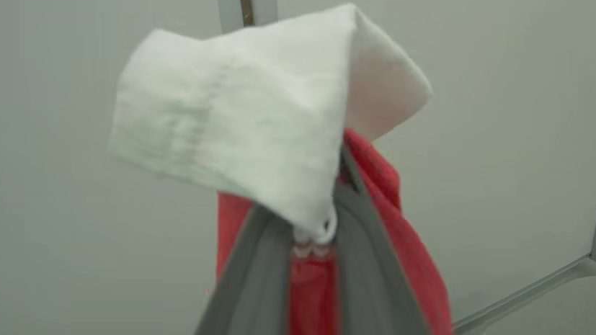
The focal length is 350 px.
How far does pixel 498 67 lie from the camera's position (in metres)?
0.672

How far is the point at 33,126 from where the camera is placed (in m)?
0.435

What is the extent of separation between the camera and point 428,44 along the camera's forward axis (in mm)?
595

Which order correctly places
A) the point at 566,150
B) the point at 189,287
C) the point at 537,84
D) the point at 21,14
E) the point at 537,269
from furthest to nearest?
the point at 537,269
the point at 566,150
the point at 537,84
the point at 189,287
the point at 21,14

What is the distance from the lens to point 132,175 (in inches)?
19.67

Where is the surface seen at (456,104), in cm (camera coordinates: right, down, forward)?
(31.0, -12.3, 66.5)

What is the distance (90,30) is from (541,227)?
1049 mm

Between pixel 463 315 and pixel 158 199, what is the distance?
76.7 cm

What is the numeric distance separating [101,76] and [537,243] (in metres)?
1.037

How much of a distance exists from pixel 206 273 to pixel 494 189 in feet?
2.053

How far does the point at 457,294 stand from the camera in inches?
33.36

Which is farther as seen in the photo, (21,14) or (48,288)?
(48,288)

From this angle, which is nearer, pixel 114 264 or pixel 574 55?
pixel 114 264

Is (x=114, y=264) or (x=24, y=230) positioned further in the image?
(x=114, y=264)

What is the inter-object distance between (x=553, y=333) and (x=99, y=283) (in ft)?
2.256

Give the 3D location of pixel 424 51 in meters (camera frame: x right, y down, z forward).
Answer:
(0.228, -0.207, 0.598)

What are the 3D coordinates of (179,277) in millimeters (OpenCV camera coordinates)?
(-186, 172, 584)

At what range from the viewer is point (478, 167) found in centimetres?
74.2

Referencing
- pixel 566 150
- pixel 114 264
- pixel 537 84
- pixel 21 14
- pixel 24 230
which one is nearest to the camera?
pixel 21 14

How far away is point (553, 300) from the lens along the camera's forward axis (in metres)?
0.622

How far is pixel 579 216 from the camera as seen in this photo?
949mm

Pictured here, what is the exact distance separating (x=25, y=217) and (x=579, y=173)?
3.812 feet

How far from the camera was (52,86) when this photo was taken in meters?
0.422
